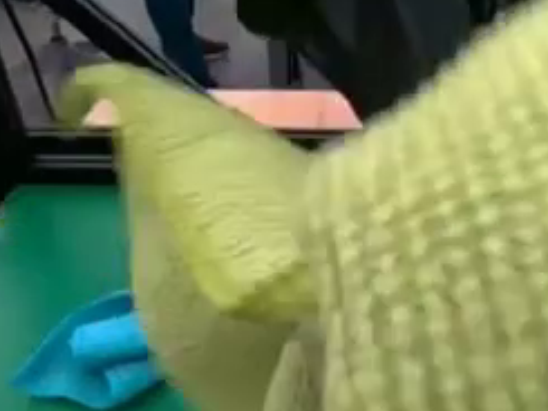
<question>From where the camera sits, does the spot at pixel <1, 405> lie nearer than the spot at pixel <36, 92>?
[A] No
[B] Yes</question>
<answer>[B] Yes</answer>
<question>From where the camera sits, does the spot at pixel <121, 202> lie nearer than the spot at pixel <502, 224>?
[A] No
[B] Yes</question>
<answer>[A] No</answer>
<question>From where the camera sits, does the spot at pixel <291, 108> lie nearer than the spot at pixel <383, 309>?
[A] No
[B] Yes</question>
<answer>[A] No</answer>
